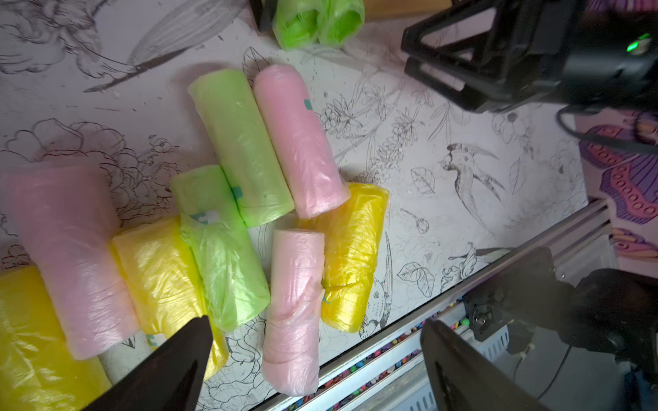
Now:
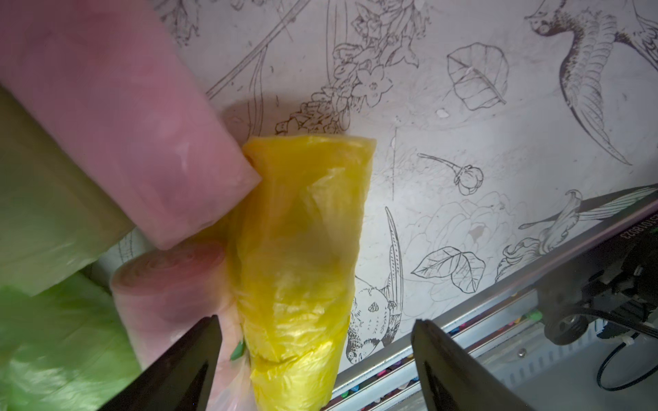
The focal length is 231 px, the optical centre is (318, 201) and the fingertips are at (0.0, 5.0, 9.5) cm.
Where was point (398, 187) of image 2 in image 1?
[391, 222]
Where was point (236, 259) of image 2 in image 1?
[332, 231]
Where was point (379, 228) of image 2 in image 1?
[382, 243]
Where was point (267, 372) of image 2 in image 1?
[337, 292]
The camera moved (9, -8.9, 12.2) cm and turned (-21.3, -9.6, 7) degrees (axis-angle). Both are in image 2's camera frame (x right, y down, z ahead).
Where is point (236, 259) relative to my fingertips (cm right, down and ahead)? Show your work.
In image 1: (332, 231)
Lens distortion: small
With the camera's turn undone = (332, 231) rotated by (21.3, 9.6, -7) degrees = (371, 139)
Shift in x = 371 - 236 = 135 px
Pixels from centre = 371 - 318 = 53 px
Depth = (focal length * move right - pixels from centre * move ahead) / shift = (231 * 9 - 53 * 12.2) / 135 = (2079 - 646.6) / 135 = 1432.4 / 135 = 10.6 cm
Right of the camera ~ -3.7 cm
Down from the camera ~ 2.5 cm
From the fingertips = (right, down, depth) - fingertips = (-3.7, 2.5, 10.6) - (0.0, 5.0, 9.5) = (-3.7, -2.5, 1.1) cm
Is that point where the fingertips would close? no
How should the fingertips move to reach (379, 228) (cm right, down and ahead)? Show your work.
In image 1: (382, 243)
Lens distortion: small
With the camera's turn undone = (382, 243) rotated by (21.3, 9.6, -7) degrees = (427, 145)
Shift in y = 145 - 228 = -83 px
Pixels from centre = 145 - 201 = -56 px
Depth = (focal length * move down - pixels from centre * move ahead) / shift = (231 * (-8.9) - (-56) * 12.2) / (-83) = (-2055.9 - (-683.2)) / (-83) = -1372.7 / (-83) = 16.5 cm
Right of the camera = (x - centre x) * depth / focal length = (379 - 318) * 16.5 / 231 = 4.4 cm
Down from the camera = (y - centre y) * depth / focal length = (228 - 201) * 16.5 / 231 = 1.9 cm
From the fingertips = (right, down, depth) - fingertips = (4.4, 1.9, 16.5) - (0.0, 5.0, 9.5) = (4.4, -3.1, 7.0) cm
Is that point where the fingertips would close? no
